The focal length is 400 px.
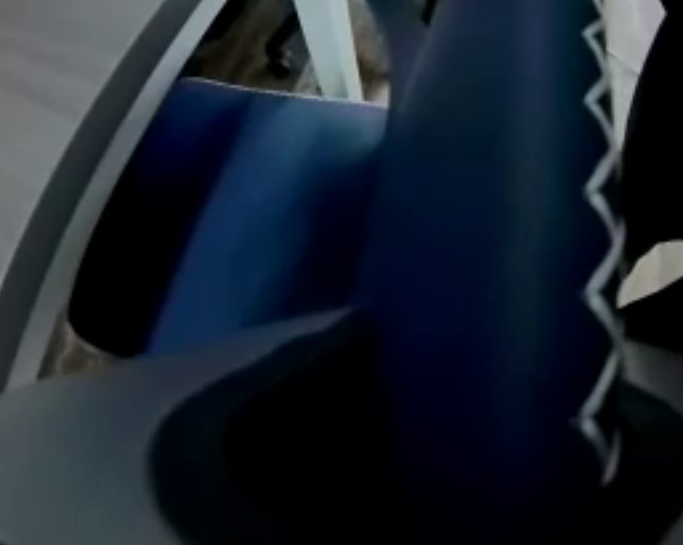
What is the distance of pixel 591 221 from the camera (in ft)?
0.21

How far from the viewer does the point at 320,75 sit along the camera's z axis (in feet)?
1.86

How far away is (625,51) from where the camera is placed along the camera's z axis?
834 millimetres

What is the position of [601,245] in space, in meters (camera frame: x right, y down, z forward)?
(0.046, -0.002, 0.064)

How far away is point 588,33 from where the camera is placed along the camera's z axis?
66mm

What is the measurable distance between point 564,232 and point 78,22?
0.25 m

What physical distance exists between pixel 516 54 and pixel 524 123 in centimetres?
1.8

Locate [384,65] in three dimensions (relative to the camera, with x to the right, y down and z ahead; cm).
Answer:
(10.0, -52.9, 93.2)

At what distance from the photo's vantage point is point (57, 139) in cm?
16.6

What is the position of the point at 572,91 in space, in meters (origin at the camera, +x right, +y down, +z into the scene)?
(0.046, -0.034, 0.065)

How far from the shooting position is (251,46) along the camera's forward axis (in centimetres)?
100.0

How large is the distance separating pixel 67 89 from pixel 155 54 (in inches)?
1.88

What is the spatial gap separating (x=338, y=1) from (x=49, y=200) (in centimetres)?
42.0

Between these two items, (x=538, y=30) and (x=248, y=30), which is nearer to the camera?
(x=538, y=30)

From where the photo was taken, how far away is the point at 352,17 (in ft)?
3.19

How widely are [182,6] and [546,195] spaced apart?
8.45 inches

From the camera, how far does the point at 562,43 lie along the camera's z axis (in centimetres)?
6.7

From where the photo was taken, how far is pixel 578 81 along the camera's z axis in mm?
65
